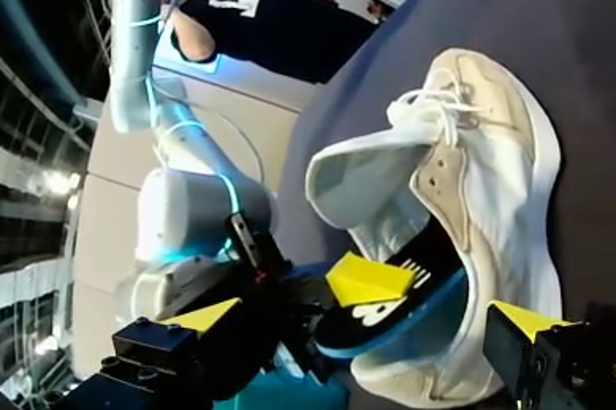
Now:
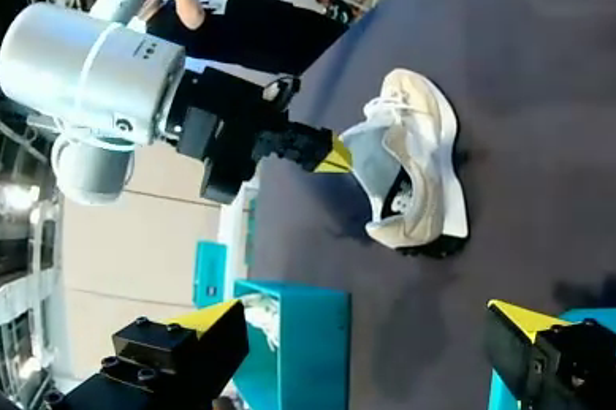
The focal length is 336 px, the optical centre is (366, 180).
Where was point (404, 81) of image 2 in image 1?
[466, 66]
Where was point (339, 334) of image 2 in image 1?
out of view
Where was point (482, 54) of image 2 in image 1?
[600, 29]
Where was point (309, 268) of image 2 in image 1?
hidden
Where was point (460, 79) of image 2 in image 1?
[561, 72]
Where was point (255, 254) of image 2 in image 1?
hidden
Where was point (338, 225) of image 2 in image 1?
hidden
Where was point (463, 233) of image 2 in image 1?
hidden
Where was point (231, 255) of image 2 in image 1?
hidden
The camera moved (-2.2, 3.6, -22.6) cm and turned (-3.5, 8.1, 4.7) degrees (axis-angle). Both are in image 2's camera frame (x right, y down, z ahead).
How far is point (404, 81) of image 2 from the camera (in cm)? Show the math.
Same point in image 1: (466, 66)
Lens distortion: too large to triangulate
Depth: about 47.9 cm
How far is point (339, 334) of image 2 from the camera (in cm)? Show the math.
Same point in image 1: out of view, so can't triangulate
Depth: about 56.7 cm
